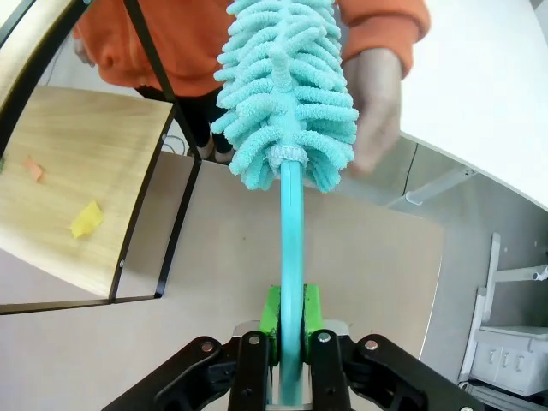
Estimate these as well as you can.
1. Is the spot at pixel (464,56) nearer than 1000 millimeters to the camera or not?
Yes
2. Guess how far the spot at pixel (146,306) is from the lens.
394 millimeters
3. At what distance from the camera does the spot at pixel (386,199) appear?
1394 millimeters
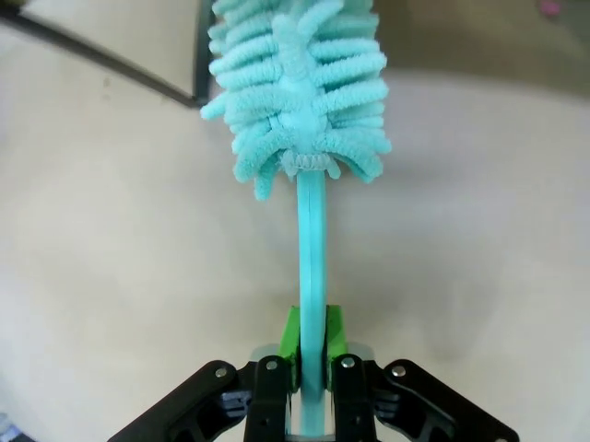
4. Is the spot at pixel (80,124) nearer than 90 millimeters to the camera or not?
No
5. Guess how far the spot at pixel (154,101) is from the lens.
210 millimeters
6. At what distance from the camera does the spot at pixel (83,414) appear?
266 millimeters
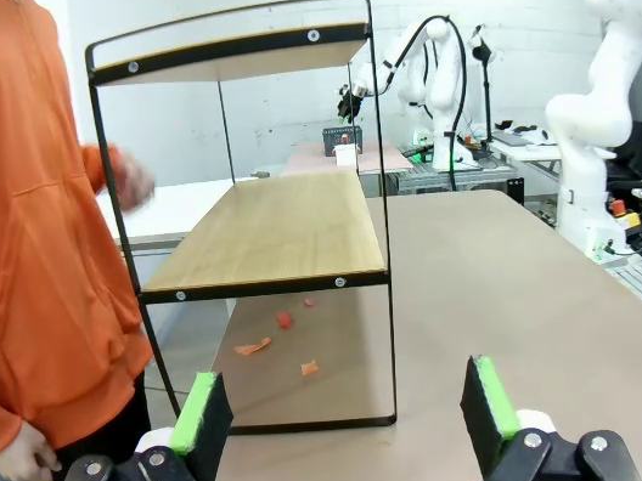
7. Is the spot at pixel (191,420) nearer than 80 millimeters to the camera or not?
No
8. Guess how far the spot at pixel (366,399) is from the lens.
426 millimeters
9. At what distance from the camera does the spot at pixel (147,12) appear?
2511 millimeters
